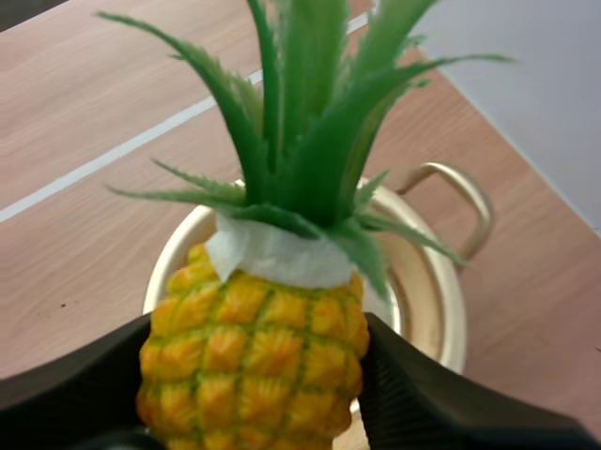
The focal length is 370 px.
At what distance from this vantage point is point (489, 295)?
24.5 cm

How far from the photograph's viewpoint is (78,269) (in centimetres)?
29.0

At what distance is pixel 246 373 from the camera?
0.259 feet

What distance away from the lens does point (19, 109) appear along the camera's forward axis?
1.161 feet

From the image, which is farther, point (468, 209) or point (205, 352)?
point (468, 209)

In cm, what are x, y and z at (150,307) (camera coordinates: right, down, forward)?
(-8.2, 4.3, 19.5)

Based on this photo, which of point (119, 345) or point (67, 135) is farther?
point (67, 135)

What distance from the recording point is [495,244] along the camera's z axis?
0.257m

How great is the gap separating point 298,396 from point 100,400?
0.045m

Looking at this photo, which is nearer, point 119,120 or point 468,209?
point 468,209

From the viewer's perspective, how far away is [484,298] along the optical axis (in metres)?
0.245

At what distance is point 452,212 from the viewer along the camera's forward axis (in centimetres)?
26.8

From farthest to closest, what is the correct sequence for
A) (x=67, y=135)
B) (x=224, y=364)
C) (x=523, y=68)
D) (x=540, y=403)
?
1. (x=67, y=135)
2. (x=523, y=68)
3. (x=540, y=403)
4. (x=224, y=364)

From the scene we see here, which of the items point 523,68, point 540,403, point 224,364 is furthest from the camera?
point 523,68

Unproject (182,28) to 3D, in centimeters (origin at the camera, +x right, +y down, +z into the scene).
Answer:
(-12.3, -20.6, 36.9)

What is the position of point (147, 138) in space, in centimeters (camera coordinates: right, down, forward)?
(-14.0, -8.2, 32.6)

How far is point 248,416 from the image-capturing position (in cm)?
7.8

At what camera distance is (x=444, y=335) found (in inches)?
6.69

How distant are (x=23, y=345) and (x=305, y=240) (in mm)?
293

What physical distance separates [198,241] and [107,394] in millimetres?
131

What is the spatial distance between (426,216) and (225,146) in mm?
175

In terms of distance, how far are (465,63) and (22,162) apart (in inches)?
15.70

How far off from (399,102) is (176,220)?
0.689 ft
